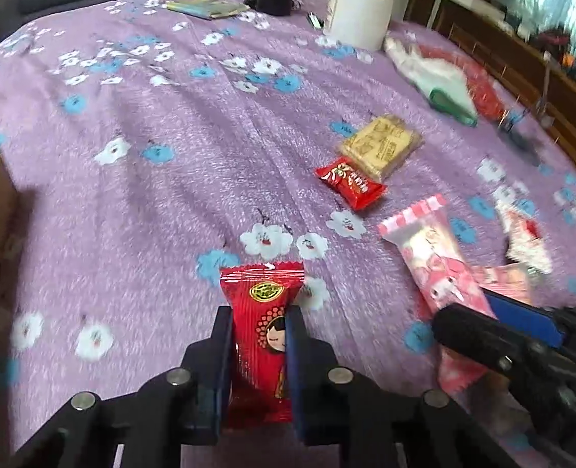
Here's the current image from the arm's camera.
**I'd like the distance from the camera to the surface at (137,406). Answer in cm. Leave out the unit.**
6

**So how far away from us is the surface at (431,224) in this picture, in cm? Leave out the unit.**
15

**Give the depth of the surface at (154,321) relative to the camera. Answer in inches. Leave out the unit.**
5

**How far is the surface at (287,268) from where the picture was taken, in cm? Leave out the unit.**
13

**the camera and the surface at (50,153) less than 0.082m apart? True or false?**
false

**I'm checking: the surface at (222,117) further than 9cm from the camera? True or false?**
true

